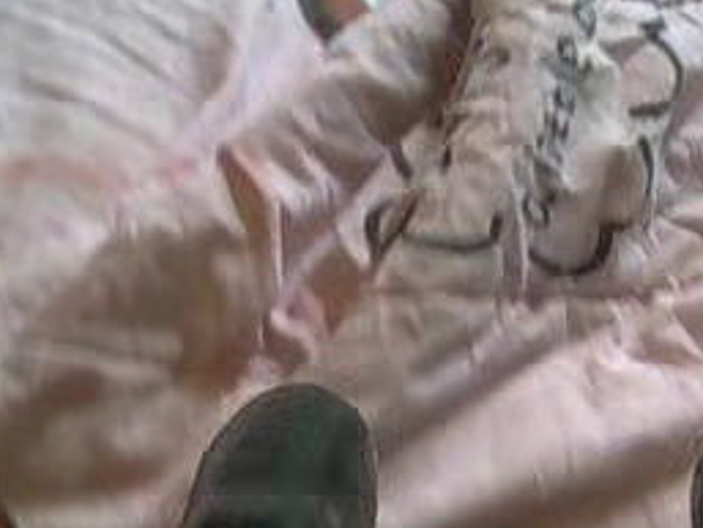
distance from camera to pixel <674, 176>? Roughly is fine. 371 mm.
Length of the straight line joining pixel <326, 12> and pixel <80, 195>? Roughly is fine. 118 mm.
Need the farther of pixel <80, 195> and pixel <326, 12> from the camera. Pixel <326, 12>.
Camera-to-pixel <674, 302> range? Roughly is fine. 343 mm.
